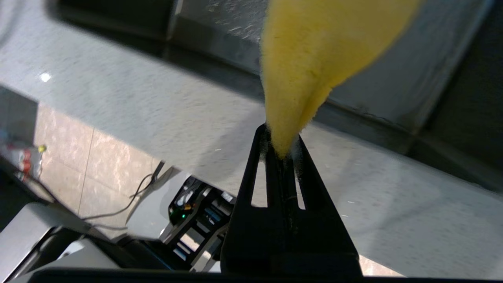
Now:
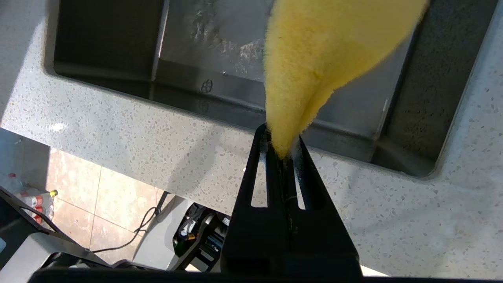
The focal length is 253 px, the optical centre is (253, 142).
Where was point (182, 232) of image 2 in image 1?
[178, 202]
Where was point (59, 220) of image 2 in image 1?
[48, 176]
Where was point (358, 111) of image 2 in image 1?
[400, 101]
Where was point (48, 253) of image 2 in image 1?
[47, 226]
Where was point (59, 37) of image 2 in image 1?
out of view
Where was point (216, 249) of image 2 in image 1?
[212, 222]
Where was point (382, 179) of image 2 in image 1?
[457, 192]
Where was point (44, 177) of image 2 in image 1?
[32, 130]
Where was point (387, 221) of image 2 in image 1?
[452, 238]
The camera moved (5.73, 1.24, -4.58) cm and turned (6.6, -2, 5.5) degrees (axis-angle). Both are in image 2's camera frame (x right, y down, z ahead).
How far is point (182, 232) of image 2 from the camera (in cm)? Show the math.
Same point in image 1: (178, 202)
Lens distortion: small
With the camera's turn undone = (178, 202) rotated by (-6.6, 2, -5.5) degrees = (193, 240)
Shift in x = 193 - 182 = 11 px
Pixels from centre = 193 - 253 = -60 px
Depth = (focal length * move right - pixels from centre * move ahead) / shift = (253 * 5.73 - (-60) * (-4.58)) / 11 = (1449.69 - 274.8) / 11 = 1174.89 / 11 = 106.8 cm
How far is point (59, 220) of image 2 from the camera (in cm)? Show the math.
Same point in image 1: (48, 176)
Lens distortion: small
With the camera's turn undone = (48, 176) rotated by (-6.6, 2, -5.5) degrees = (63, 224)
Shift in x = 63 - 59 = 4 px, too small to triangulate
Depth ~ 166.7 cm
